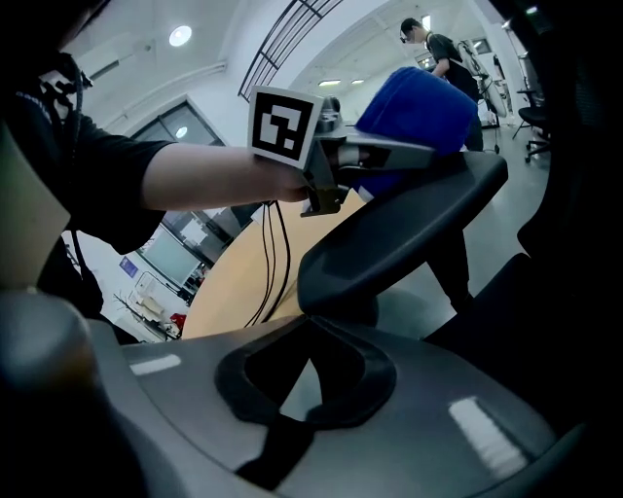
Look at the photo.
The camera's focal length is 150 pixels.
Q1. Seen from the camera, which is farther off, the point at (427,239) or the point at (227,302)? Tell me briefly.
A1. Looks like the point at (227,302).

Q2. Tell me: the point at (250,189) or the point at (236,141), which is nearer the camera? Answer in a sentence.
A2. That would be the point at (250,189).

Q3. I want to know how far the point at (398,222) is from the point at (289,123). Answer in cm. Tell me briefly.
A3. Roughly 11.9 cm in a straight line.

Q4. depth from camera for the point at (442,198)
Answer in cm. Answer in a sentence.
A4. Its depth is about 9.0 cm.

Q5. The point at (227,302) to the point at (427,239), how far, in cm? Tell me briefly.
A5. roughly 43.9 cm

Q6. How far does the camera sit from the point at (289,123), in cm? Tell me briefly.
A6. Close to 10.1 cm.

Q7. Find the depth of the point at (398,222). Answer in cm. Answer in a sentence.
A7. It's 10.6 cm away.

